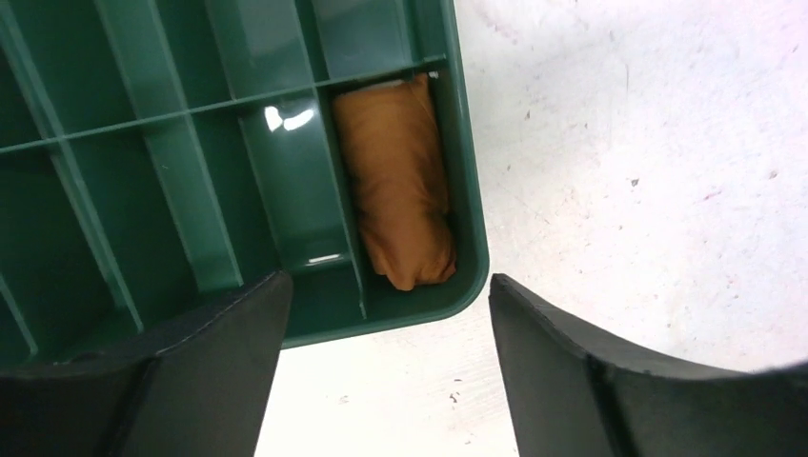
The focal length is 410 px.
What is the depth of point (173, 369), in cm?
7.5
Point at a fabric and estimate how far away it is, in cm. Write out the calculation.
Position in the image: (385, 116)
Edge pixels: (379, 88), (419, 283)
Size in the image = √((419 - 379)² + (283 - 88)²) = 199 px
Real size ≈ 10.0 cm
Depth = focal length · real size / size in the image = 410 · 10.0 / 199 = 20.6 cm
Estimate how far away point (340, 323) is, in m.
0.207
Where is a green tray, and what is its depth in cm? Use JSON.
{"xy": [175, 190], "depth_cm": 26.1}
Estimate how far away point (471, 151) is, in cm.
17.8
